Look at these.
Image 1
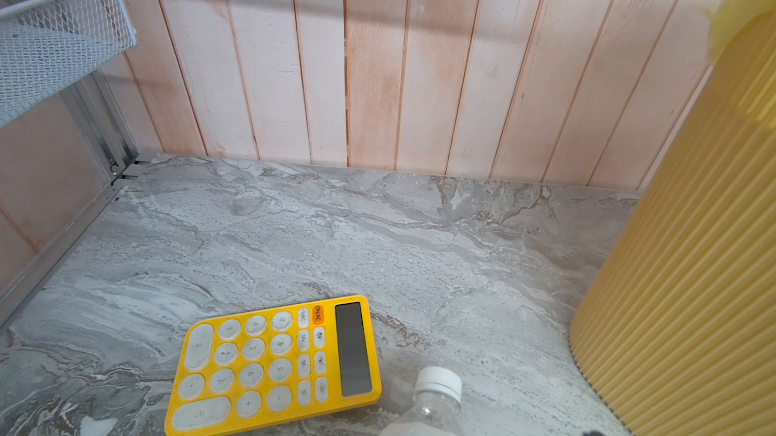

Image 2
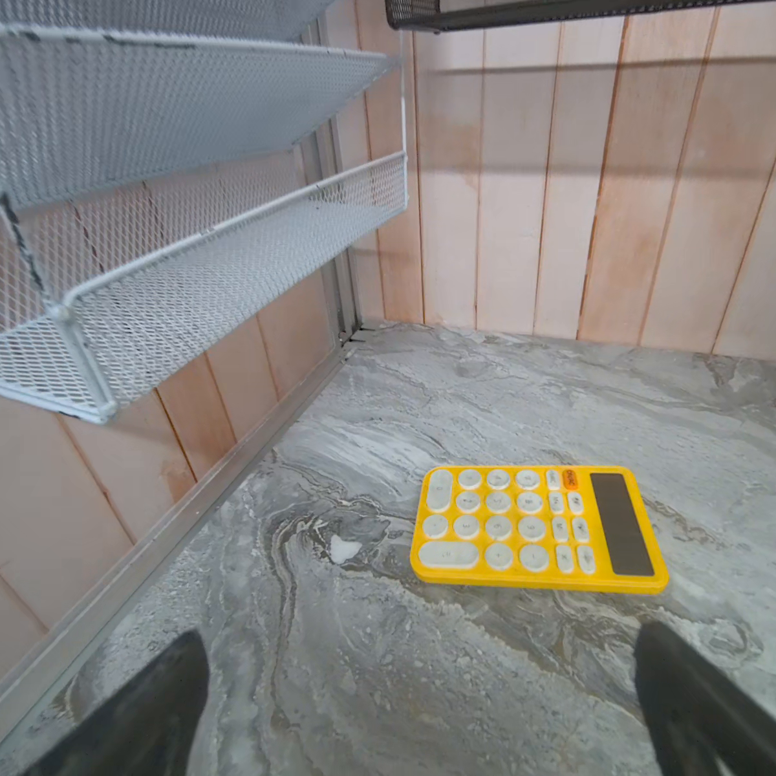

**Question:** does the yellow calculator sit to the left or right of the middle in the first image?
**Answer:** left

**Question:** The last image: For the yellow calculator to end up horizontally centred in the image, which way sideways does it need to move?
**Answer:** left

